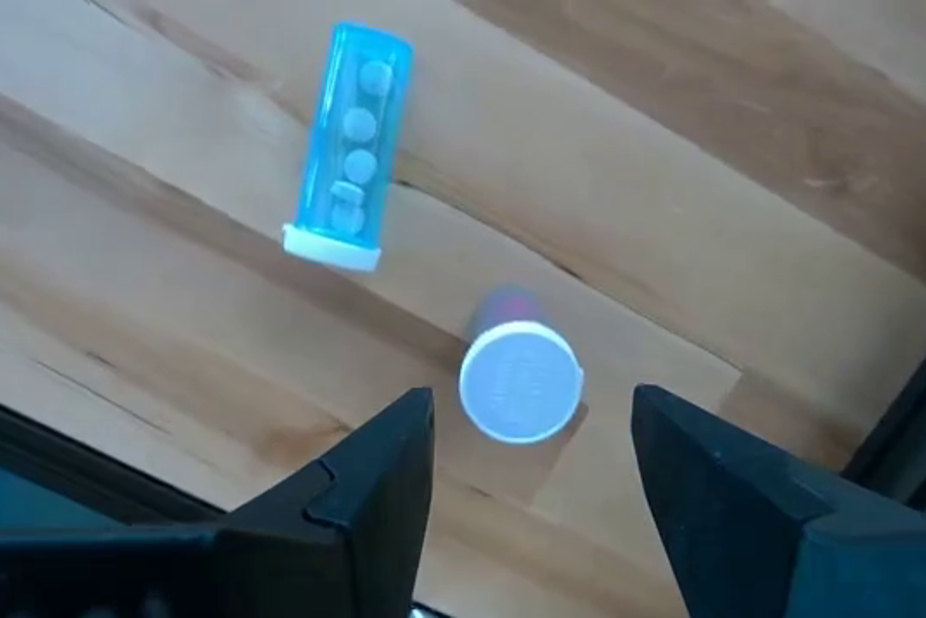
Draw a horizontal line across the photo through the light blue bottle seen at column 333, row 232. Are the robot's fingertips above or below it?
below
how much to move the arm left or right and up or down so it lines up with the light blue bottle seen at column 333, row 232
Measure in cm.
5.6 cm left and 2.0 cm up
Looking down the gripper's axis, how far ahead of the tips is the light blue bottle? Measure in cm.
about 6.3 cm
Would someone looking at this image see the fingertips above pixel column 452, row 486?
yes
